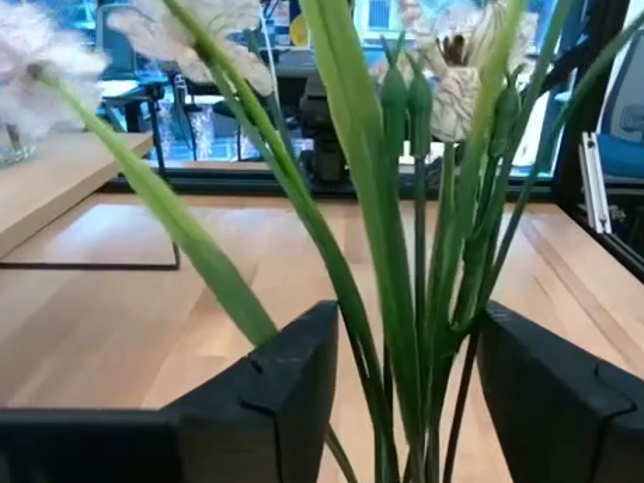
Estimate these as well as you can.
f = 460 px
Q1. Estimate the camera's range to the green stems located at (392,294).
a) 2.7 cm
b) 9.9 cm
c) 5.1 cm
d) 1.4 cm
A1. b)

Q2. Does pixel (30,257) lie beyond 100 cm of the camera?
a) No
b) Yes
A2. a)

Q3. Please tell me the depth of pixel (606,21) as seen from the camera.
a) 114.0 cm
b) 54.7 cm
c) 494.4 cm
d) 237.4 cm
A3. b)

